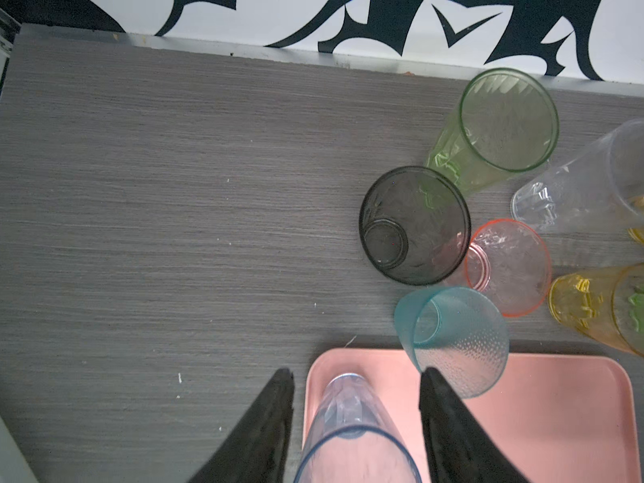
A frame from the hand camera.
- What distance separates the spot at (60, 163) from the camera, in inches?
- About 14.0in.
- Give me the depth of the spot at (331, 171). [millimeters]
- About 340mm.
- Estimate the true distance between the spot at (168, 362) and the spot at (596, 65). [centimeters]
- About 67.1cm.
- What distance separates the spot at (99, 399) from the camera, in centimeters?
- About 32.5cm.
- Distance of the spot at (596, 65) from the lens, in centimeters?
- About 33.7cm.
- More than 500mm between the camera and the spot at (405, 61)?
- No.
